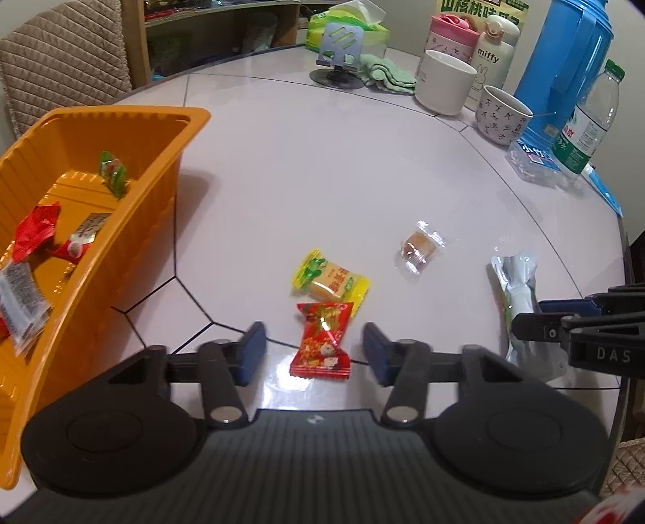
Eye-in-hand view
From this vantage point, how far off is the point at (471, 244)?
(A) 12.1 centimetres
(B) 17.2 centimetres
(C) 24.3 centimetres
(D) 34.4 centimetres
C
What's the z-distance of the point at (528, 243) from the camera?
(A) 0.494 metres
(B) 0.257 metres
B
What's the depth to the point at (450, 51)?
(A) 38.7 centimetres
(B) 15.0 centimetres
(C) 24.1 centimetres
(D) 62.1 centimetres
A
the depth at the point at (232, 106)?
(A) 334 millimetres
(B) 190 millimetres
A
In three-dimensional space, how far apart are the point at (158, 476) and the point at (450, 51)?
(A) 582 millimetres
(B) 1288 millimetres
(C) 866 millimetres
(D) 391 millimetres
A
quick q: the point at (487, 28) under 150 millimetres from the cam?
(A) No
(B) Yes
A
